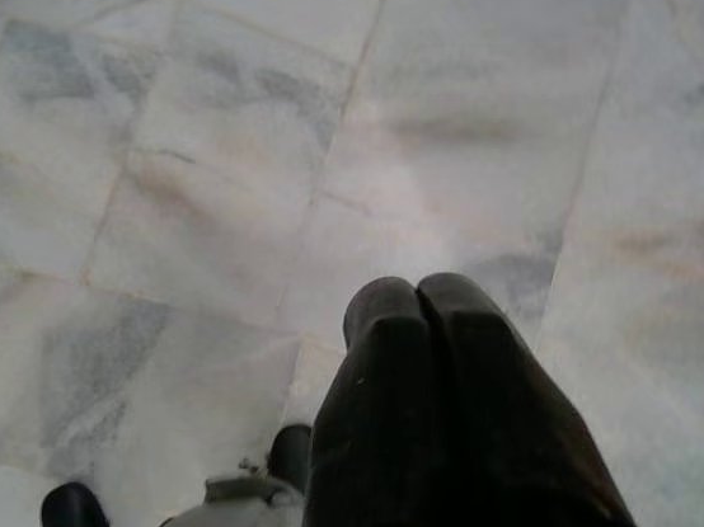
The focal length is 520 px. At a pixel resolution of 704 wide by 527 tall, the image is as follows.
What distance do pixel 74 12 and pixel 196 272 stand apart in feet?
1.51

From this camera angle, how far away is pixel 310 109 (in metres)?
0.71

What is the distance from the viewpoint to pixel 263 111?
27.95 inches

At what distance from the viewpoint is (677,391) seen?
0.64m

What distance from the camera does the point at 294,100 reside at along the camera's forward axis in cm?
71.1

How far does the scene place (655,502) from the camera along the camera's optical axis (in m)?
0.62

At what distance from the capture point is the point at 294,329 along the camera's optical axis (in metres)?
0.66

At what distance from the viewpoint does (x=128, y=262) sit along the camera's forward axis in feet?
2.23

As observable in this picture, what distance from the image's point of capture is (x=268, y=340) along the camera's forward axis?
0.65 m

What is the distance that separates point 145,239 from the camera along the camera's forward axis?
0.69 m

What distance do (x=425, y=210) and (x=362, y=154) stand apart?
0.374 feet

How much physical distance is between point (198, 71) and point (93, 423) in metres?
0.50

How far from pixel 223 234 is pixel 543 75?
0.49 m

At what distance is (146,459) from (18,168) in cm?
45.2

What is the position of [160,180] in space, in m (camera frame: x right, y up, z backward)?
(-0.266, 0.114, -0.700)

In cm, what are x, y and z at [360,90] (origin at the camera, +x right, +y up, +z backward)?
(1.1, 24.0, -71.0)

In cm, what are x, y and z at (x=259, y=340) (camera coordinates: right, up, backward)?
(-11.9, -10.1, -65.4)

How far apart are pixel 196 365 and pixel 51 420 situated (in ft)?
0.67
